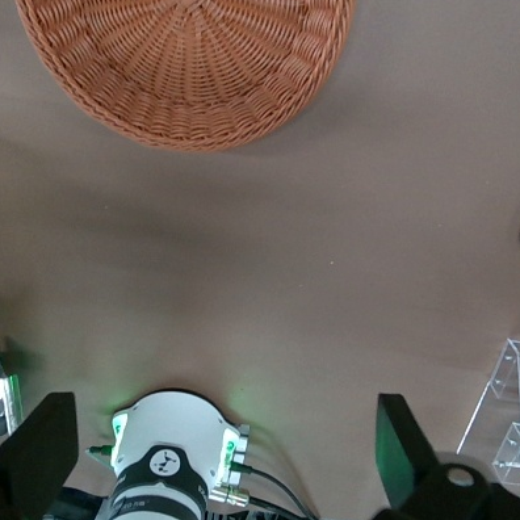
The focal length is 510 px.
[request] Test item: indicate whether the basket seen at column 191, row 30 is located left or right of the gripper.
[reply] left
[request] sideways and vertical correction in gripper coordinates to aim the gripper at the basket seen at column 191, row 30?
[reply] 6.1cm left; 19.5cm up
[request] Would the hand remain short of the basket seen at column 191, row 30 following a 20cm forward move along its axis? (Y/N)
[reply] Y
